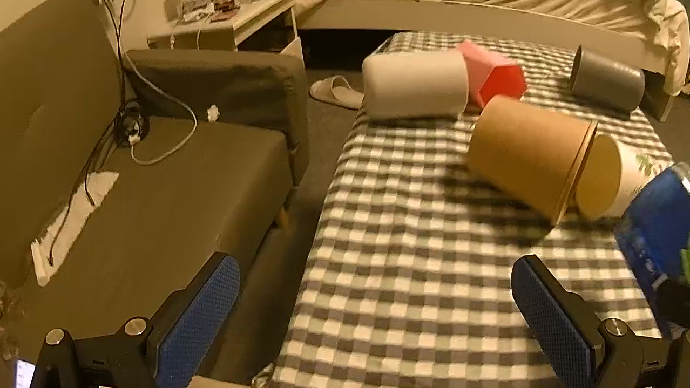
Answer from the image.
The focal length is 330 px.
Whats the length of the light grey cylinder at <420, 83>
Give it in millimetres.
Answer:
about 102 millimetres
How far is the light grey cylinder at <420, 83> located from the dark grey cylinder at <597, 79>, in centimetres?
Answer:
about 24.4 centimetres
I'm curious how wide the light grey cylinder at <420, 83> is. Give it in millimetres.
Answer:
about 66 millimetres
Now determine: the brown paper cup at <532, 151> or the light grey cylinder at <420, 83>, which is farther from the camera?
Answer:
the light grey cylinder
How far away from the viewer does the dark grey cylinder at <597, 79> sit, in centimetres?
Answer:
about 34.4 centimetres
